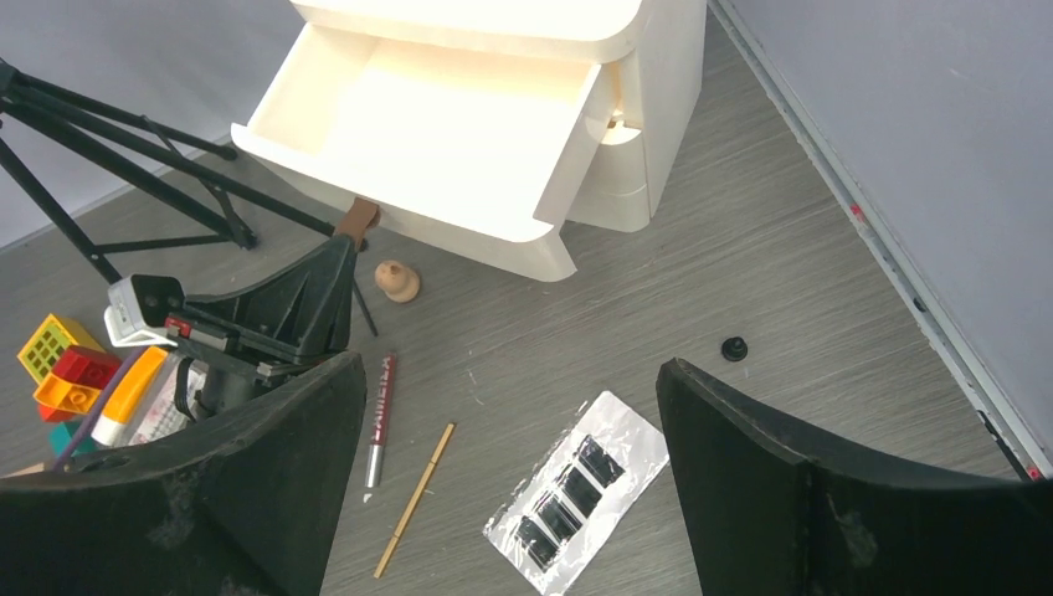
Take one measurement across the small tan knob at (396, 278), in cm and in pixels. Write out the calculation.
Physical size ≈ 5.1 cm
Edge pixels: (380, 263), (415, 297)
Size in the image = √((415 − 380)² + (297 − 263)²) = 49 px
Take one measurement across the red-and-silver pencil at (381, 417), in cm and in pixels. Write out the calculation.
Physical size ≈ 13.0 cm
Edge pixels: (371, 486), (391, 352)
Size in the image = √((391 − 371)² + (486 − 352)²) = 135 px
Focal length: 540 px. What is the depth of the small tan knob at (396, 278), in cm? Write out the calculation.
Depth = focal length × physical size / size in the image = 540 × 5.1 / 49 = 56.2 cm
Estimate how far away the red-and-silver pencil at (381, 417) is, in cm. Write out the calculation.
Depth = focal length × physical size / size in the image = 540 × 13.0 / 135 = 52.0 cm
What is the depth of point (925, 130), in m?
0.413
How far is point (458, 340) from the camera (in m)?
0.542
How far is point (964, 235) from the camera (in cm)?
41.7
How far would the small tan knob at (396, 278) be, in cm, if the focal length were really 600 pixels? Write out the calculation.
Depth = focal length × physical size / size in the image = 600 × 5.1 / 49 = 62.4 cm
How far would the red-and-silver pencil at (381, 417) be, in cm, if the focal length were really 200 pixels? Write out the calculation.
Depth = focal length × physical size / size in the image = 200 × 13.0 / 135 = 19.3 cm
